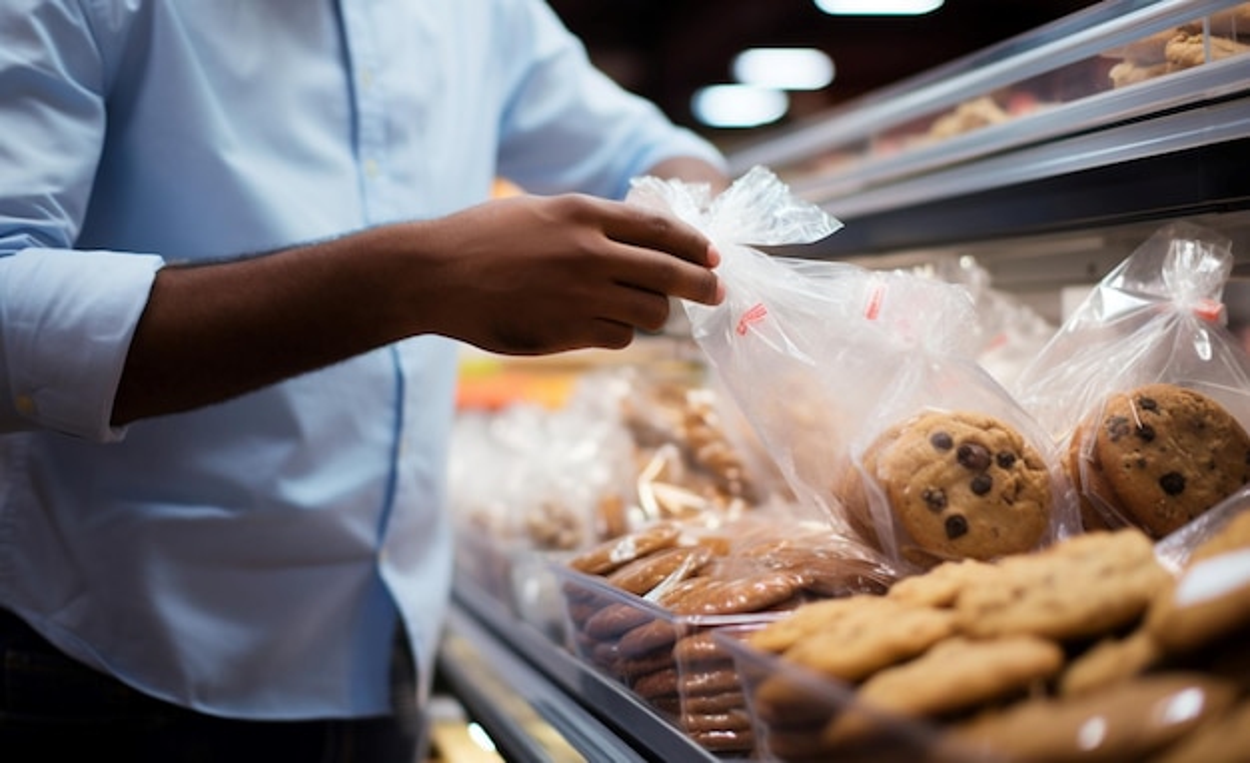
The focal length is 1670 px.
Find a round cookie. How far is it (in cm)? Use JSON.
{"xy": [965, 486], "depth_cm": 82.7}
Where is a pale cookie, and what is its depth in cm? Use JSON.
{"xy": [961, 676], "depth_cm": 66.1}
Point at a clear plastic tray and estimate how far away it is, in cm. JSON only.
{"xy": [663, 658], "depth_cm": 87.5}
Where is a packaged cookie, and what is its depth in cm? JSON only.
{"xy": [867, 388], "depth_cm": 92.9}
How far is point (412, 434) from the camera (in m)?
1.176
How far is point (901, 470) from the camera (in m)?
0.836
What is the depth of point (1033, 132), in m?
0.984
